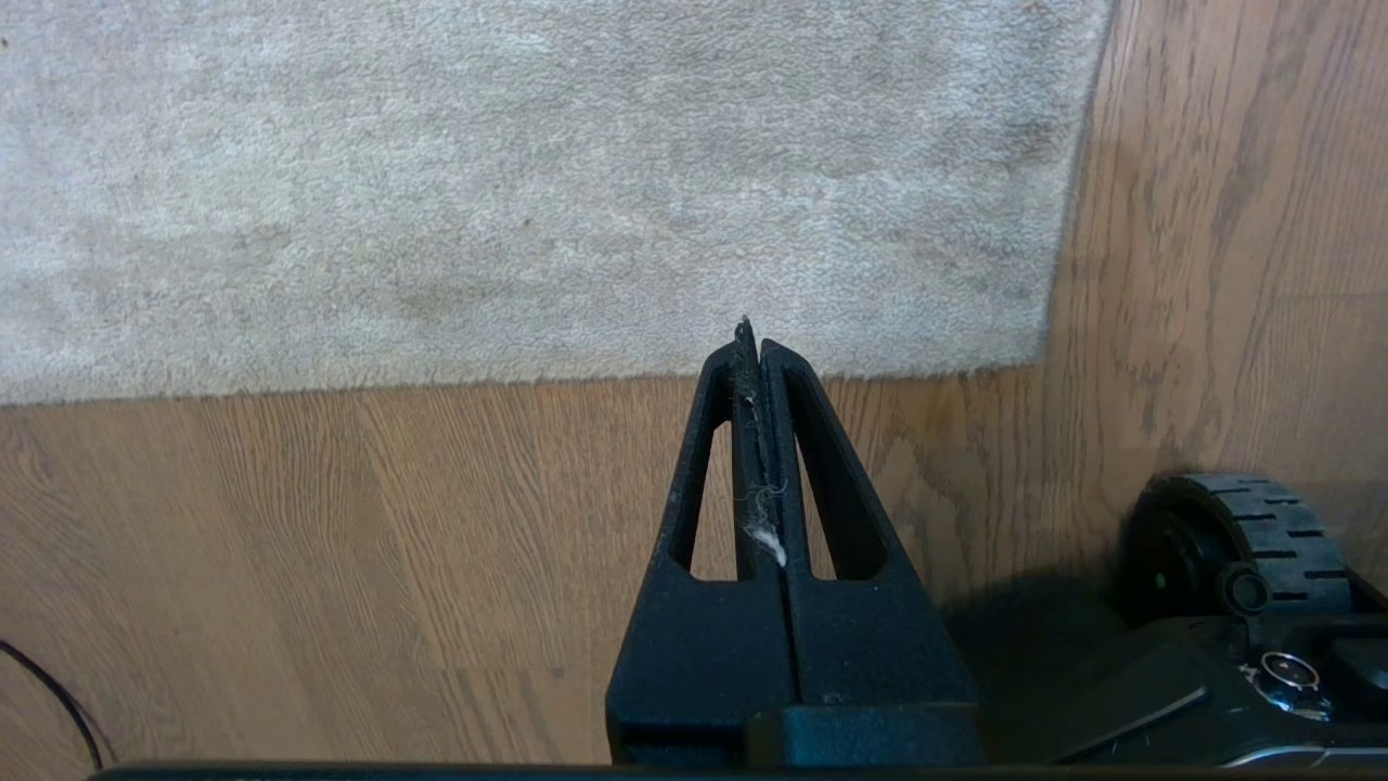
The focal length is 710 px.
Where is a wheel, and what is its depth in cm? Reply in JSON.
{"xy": [1211, 522], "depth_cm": 46.0}
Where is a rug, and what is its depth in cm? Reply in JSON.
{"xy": [354, 193], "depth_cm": 44.4}
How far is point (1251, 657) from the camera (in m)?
0.35
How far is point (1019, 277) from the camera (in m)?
0.45
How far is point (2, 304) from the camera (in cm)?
49.0
